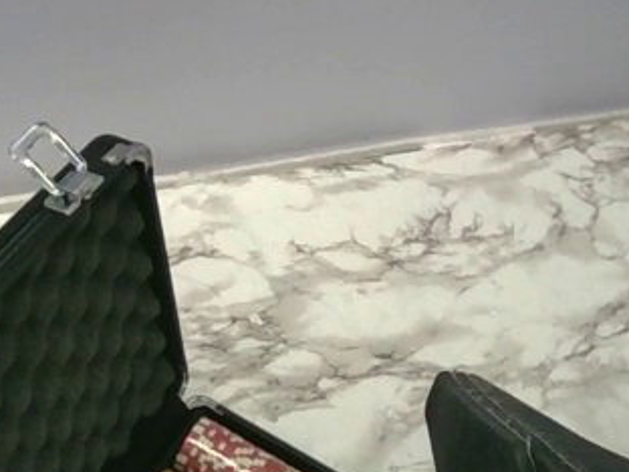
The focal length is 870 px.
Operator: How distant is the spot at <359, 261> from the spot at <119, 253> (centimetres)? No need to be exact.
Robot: I'd say 30 centimetres.
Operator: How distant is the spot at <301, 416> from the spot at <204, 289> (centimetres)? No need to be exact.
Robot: I'd say 13 centimetres.
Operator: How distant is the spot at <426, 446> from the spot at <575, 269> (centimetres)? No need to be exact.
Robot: I'd say 23 centimetres.
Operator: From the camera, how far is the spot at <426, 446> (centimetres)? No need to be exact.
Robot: The camera is 62 centimetres from the spot at <426, 446>.
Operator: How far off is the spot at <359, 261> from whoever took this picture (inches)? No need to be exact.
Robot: It's roughly 28 inches from the lens.
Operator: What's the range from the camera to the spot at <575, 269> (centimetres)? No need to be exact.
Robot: Looks like 76 centimetres.
